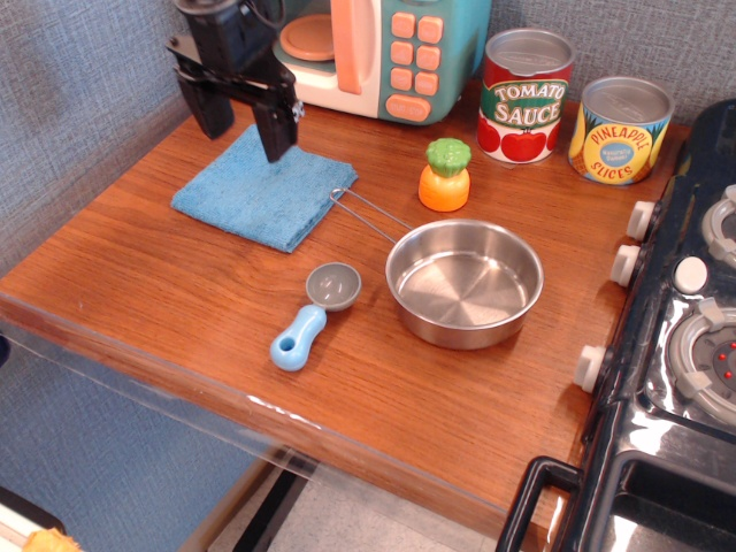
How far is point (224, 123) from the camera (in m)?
0.499
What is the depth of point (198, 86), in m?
0.461
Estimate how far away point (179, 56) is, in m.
0.463
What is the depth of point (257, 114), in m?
0.436
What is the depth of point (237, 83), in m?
0.453
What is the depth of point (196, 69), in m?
0.461
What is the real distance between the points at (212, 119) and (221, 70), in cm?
6.1
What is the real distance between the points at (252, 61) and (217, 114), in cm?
6.7
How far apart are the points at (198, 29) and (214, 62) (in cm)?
2.2
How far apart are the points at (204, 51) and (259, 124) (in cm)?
5.4
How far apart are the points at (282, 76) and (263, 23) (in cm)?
4.0
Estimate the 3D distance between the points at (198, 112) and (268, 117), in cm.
7.0
